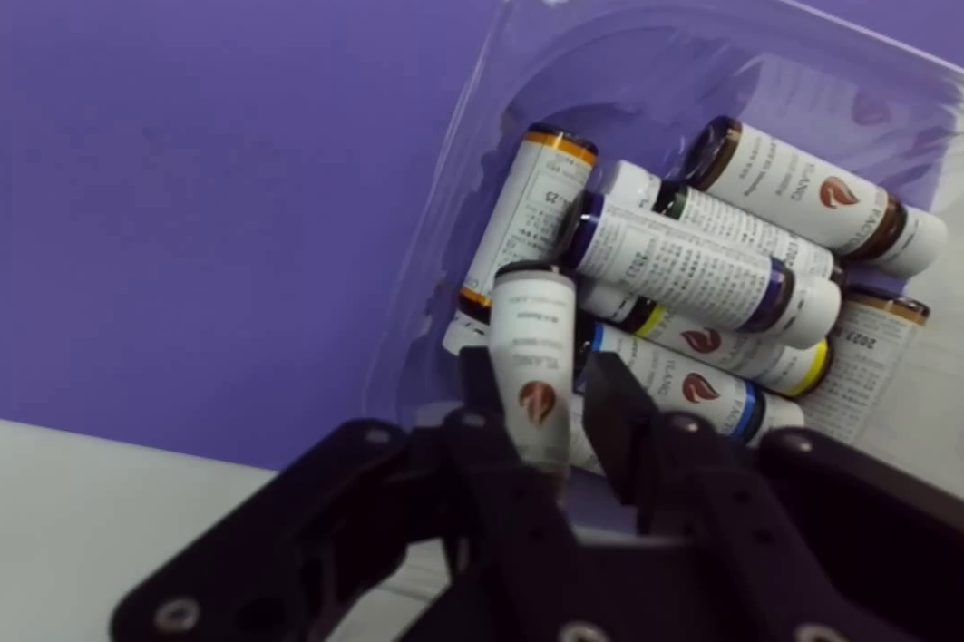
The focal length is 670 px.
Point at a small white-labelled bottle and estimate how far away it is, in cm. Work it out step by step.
Pixel: (786, 368)
Endpoints: (592, 314), (827, 372)
Span in pixels = sqrt((827 - 592)^2 + (372 - 314)^2) = 242 px
Physical span: about 7.5 cm
Distance = focal length * physical span / span in pixels = 670 * 7.5 / 242 = 20.8 cm
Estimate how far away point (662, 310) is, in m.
0.21
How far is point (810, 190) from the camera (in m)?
0.20
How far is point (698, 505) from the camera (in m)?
0.10
